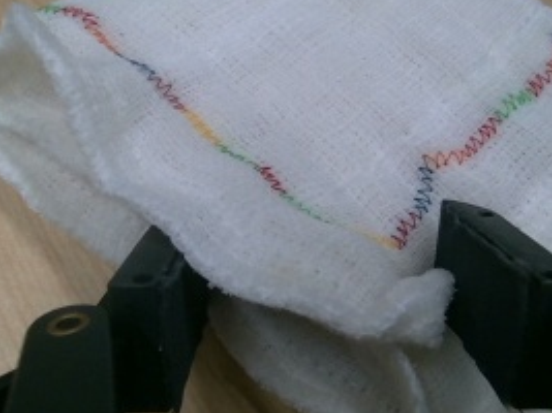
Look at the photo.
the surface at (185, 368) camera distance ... 0.073 m
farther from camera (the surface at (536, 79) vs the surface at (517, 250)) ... The surface at (536, 79)
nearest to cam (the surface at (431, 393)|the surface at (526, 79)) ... The surface at (431, 393)
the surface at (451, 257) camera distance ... 0.083 m
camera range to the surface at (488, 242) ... 0.073 m
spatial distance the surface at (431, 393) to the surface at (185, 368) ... 0.045 m
